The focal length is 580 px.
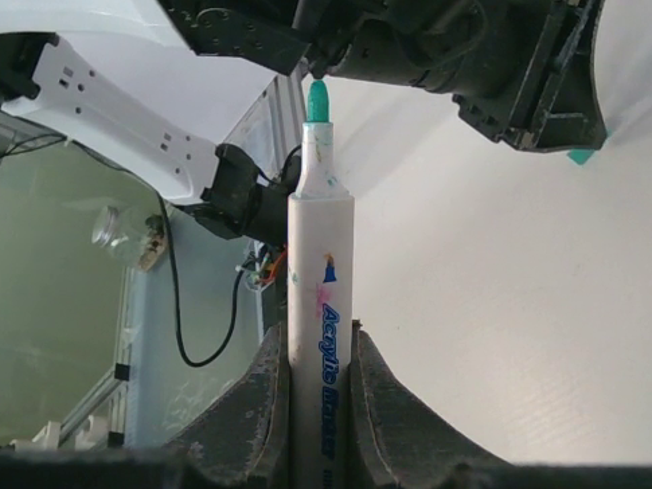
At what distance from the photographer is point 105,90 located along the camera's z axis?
1.620 ft

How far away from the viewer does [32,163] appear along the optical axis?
1269mm

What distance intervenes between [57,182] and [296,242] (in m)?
1.373

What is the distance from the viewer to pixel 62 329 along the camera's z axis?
1697 millimetres

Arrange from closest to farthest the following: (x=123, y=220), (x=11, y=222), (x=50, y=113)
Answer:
(x=50, y=113) < (x=123, y=220) < (x=11, y=222)

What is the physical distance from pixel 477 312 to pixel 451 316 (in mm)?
26

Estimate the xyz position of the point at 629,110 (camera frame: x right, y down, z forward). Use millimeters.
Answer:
(211, -93, 404)

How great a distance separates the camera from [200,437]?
0.079 meters

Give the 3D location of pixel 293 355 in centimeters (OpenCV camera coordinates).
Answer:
(-0.6, 2.1, 11.0)

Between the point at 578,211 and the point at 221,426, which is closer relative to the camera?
the point at 221,426

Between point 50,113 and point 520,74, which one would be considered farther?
point 50,113

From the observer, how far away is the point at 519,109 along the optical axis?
33.8cm

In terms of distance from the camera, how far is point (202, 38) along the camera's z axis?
1.004 feet

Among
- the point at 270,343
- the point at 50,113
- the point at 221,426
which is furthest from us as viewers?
the point at 50,113

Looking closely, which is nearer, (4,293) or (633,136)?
(633,136)

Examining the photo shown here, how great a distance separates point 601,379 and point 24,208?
1.350 metres

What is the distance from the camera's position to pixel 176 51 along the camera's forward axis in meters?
0.860

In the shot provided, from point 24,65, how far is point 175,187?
175mm

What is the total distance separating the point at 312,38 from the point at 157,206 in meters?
0.851

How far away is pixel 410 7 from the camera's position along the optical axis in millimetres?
271

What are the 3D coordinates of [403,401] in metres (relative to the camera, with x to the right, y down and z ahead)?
(0.013, 0.026, 0.094)

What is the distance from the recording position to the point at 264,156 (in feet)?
2.761

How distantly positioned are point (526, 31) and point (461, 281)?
8.12 inches
